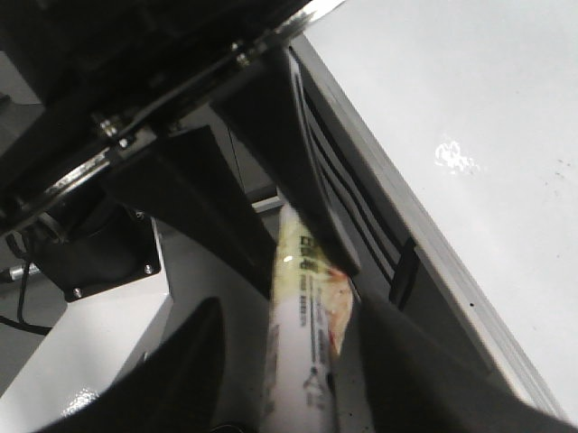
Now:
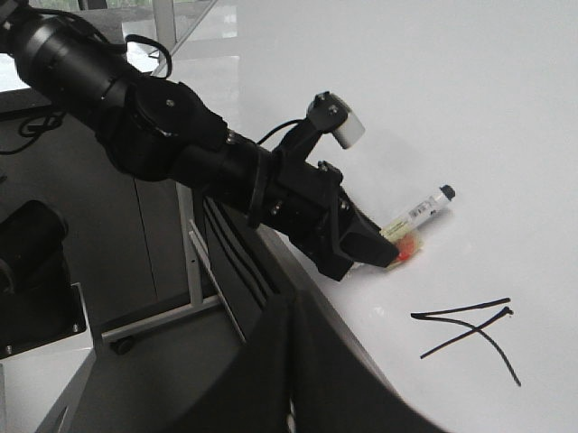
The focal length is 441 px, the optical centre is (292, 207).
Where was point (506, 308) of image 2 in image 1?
out of view
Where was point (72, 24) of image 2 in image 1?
moved
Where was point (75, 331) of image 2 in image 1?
[148, 273]
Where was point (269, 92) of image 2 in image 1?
out of view
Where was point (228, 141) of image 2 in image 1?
moved
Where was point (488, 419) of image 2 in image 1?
out of view
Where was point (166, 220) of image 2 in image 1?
hidden
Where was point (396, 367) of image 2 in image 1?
out of view
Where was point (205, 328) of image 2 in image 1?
hidden
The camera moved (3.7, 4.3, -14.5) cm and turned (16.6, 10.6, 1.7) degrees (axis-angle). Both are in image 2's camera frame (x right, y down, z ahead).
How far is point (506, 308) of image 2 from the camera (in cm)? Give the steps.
Match in image 1: out of view, so can't triangulate
Depth by eye ≈ 34.3 cm
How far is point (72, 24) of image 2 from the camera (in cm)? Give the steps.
Match in image 1: it moved, so can't triangulate
Depth by eye ≈ 30.3 cm
